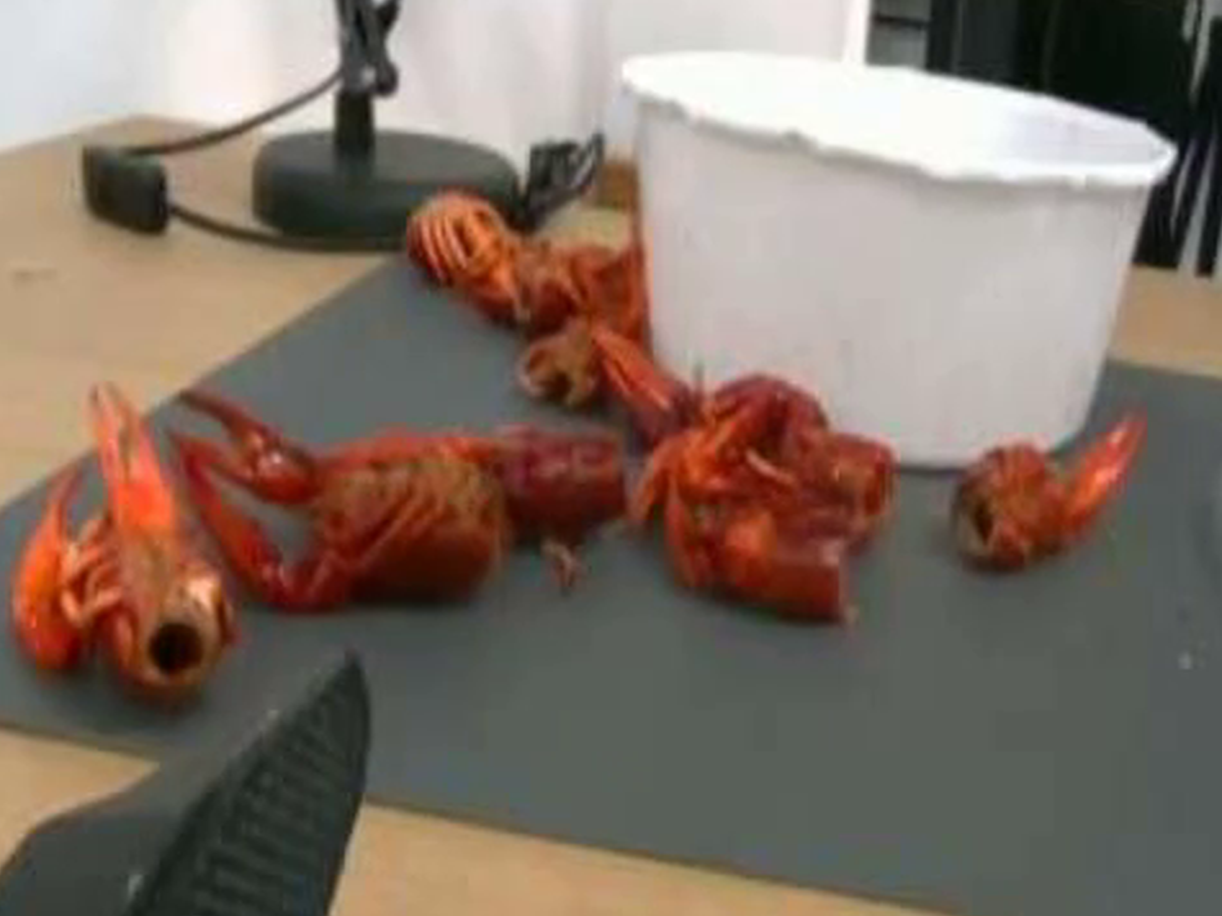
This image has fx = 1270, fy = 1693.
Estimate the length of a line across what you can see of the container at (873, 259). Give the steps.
Actual span ~ 18.0 cm
Opposite edges: (643, 216), (1118, 306)
Apparent span = sqrt((1118 - 643)**2 + (306 - 216)**2) = 483 px
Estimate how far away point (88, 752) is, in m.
0.278
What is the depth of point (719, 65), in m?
0.584
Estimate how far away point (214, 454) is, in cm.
34.0
